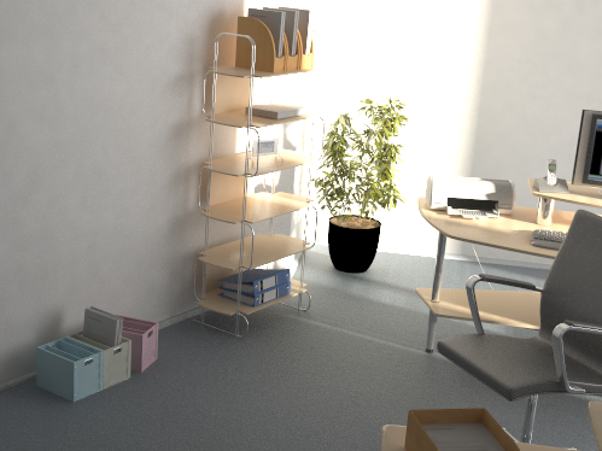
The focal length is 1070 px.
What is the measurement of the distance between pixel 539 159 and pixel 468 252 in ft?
2.52

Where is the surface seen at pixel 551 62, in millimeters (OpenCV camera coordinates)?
(1564, -1023, 6843)

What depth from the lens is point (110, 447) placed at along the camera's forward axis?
436 centimetres

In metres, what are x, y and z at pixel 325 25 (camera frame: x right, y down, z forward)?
(0.15, -1.29, 6.97)

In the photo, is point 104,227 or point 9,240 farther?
point 104,227

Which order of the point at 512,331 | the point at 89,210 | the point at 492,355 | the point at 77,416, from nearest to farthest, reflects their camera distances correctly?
the point at 492,355 < the point at 77,416 < the point at 89,210 < the point at 512,331

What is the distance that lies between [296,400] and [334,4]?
3000 mm

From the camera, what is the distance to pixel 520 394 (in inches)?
157

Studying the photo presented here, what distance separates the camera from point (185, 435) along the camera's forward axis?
4519 millimetres

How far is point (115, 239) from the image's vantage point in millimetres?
5240

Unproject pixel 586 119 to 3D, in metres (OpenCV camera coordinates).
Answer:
(1.39, -0.51, 5.34)

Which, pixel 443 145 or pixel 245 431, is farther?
pixel 443 145

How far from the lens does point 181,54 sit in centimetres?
536

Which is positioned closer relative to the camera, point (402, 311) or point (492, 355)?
point (492, 355)

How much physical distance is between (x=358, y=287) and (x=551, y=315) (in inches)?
85.1

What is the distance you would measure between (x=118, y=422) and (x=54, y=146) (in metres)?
1.27

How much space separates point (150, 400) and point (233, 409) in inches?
15.0

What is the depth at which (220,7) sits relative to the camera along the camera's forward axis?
5.53 m

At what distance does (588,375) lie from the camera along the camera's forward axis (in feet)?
13.9

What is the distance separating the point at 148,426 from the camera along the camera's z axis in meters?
4.58

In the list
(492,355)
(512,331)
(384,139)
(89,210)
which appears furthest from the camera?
(384,139)

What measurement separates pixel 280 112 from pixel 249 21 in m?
0.49

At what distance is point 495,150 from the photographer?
277 inches
